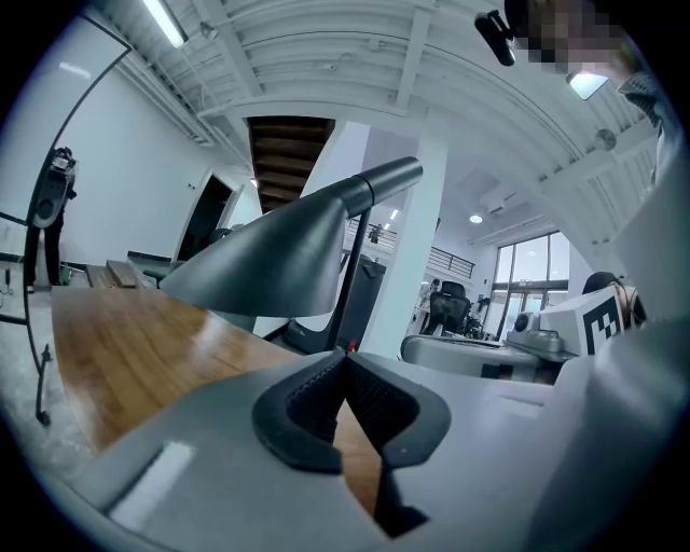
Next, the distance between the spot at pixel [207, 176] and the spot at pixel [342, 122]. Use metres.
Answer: About 3.306 metres.
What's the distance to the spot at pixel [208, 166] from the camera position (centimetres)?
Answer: The camera is 255.2 centimetres from the spot at pixel [208, 166].
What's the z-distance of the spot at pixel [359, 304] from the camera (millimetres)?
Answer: Roughly 1463 millimetres.
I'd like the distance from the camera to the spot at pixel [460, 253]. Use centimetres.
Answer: About 680.6 centimetres.
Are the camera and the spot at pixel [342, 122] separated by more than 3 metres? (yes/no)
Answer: No.
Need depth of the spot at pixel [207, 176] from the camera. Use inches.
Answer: The camera is 104.2 inches from the spot at pixel [207, 176].
